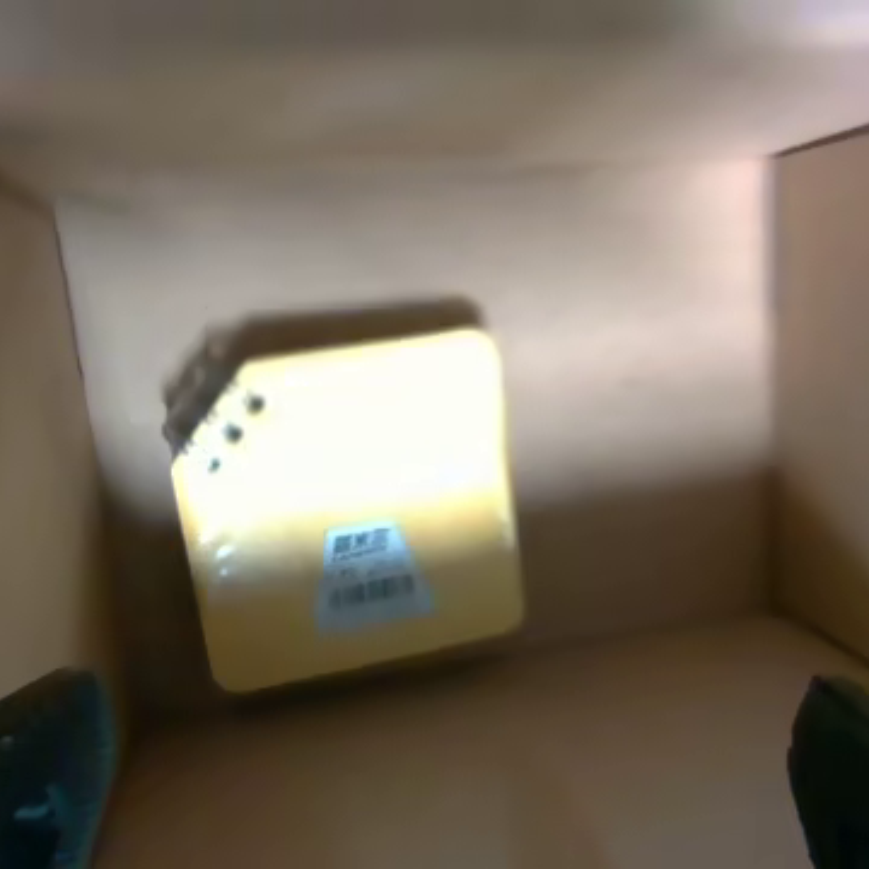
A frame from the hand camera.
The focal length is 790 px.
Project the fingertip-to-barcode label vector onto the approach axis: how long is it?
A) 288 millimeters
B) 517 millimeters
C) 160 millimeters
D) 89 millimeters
D
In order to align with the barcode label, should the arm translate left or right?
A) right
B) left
B
